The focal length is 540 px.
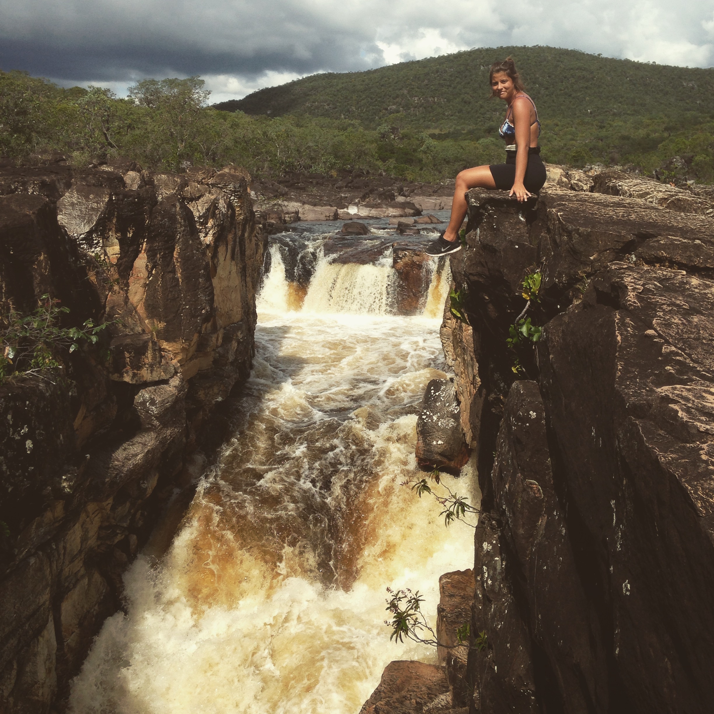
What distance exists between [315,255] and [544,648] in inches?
666

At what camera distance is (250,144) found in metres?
42.8

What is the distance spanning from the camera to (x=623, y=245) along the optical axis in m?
3.39

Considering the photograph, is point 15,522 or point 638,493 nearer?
point 638,493

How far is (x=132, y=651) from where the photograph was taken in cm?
608

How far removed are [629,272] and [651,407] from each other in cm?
111

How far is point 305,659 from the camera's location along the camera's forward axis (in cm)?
582

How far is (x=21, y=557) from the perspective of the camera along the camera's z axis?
4684 mm

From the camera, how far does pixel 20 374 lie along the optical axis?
15.1 feet

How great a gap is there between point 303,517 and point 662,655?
5.83 metres

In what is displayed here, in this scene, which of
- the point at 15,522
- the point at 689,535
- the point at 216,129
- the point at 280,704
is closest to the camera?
the point at 689,535

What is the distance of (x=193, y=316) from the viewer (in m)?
7.43

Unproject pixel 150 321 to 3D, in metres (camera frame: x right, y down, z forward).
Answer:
(-2.71, -0.46, 7.11)

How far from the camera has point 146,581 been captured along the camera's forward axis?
6.65 meters

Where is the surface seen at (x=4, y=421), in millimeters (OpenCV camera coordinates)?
(-2735, 497, 4215)

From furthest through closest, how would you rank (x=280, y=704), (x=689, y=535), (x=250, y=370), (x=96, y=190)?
(x=250, y=370)
(x=96, y=190)
(x=280, y=704)
(x=689, y=535)

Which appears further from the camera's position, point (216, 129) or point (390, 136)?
point (390, 136)

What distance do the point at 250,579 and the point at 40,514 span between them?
8.97 ft

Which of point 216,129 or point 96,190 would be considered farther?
point 216,129

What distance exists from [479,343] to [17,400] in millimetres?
4111

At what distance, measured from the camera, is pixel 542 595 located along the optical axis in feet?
9.18

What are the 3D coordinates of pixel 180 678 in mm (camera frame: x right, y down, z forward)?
(-1884, 3430, 5789)

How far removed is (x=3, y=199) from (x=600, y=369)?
542 cm
